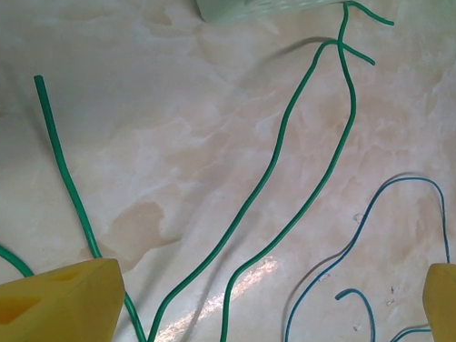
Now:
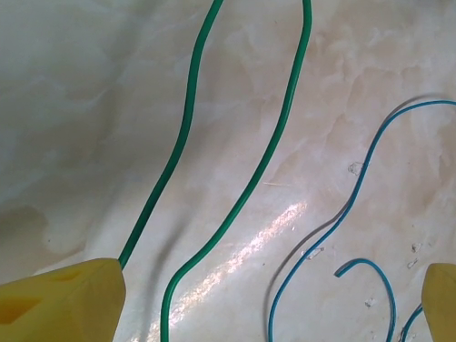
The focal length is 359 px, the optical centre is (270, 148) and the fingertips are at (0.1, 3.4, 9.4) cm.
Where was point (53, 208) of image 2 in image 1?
[168, 207]
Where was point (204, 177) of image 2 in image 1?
[260, 204]
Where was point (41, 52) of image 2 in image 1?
[183, 103]
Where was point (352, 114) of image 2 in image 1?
[361, 177]
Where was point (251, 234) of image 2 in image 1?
[284, 252]
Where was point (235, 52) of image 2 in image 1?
[293, 121]
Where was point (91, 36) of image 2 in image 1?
[212, 97]
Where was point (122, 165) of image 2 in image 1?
[214, 186]
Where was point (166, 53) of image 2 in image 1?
[252, 114]
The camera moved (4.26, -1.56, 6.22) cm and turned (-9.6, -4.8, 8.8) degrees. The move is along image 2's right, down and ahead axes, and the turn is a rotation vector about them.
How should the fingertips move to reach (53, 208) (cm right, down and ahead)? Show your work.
Same point in image 1: (168, 207)
Lens distortion: small
Corrected for the turn = (168, 207) rotated by (9.6, 4.8, -8.8) degrees = (206, 158)
Parallax in x = 206 - 53 = 153 px
Pixels from centre = 206 - 270 = -64 px
Depth = (focal length * move right - pixels from centre * move ahead) / parallax = (359 * 4.26 - (-64) * 6.22) / 153 = (1529.34 - (-398.08)) / 153 = 1927.42 / 153 = 12.6 cm
Right of the camera ≈ -7.8 cm
Down from the camera ≈ 2.1 cm
From the fingertips = (right, down, depth) - fingertips = (-7.8, 2.1, 12.6) - (0.1, 3.4, 9.4) = (-7.9, -1.3, 3.2) cm
Would closing now pinch that exact spot? no
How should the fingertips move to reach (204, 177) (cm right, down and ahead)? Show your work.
Same point in image 1: (260, 204)
Lens distortion: small
Corrected for the turn = (260, 204) rotated by (9.6, 4.8, -8.8) degrees = (294, 142)
Parallax in x = 294 - 204 = 90 px
Pixels from centre = 294 - 270 = 24 px
Depth = (focal length * move right - pixels from centre * move ahead) / parallax = (359 * 4.26 - 24 * 6.22) / 90 = (1529.34 - 149.28) / 90 = 1380.06 / 90 = 15.3 cm
Right of the camera = (x - centre x) * depth / focal length = (204 - 270) * 15.3 / 359 = -2.8 cm
Down from the camera = (y - centre y) * depth / focal length = (177 - 148) * 15.3 / 359 = 1.2 cm
From the fingertips = (right, down, depth) - fingertips = (-2.8, 1.2, 15.3) - (0.1, 3.4, 9.4) = (-2.9, -2.2, 5.9) cm
Would closing now pinch that exact spot? no
